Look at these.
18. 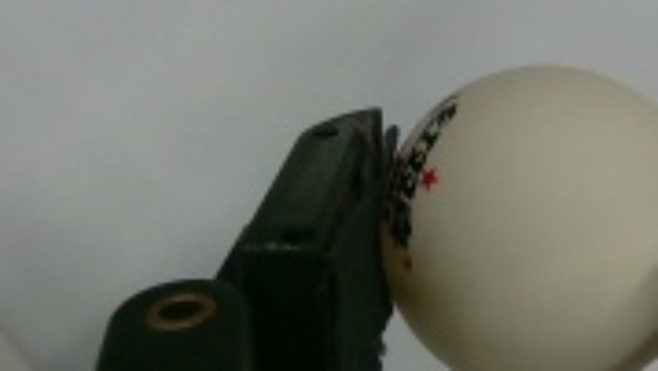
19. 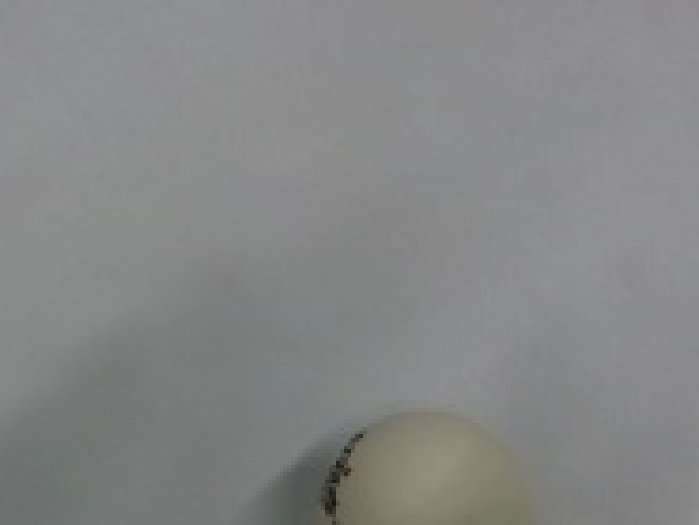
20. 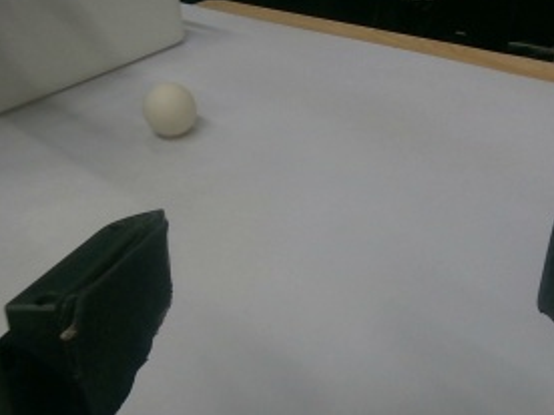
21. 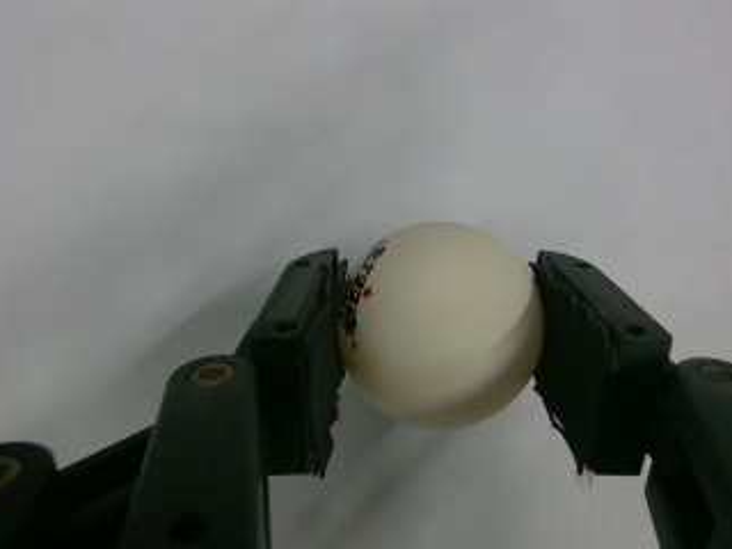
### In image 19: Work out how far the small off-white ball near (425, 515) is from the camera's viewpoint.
Maybe 5.4 inches.

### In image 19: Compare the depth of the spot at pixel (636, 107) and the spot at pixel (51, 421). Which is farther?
The spot at pixel (636, 107), it's more distant.

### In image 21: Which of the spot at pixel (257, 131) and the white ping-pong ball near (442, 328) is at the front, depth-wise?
The white ping-pong ball near (442, 328), I think.

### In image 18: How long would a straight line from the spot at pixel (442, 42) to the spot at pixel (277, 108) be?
Close to 2.3 inches.

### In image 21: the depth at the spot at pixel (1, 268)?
It's about 5.2 inches away.

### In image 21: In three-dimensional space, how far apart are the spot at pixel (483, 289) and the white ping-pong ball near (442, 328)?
~0.4 inches

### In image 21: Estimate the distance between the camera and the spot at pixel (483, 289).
Roughly 3.1 inches from the viewpoint.

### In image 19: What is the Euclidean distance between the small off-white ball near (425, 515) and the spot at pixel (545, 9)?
About 6.7 inches.

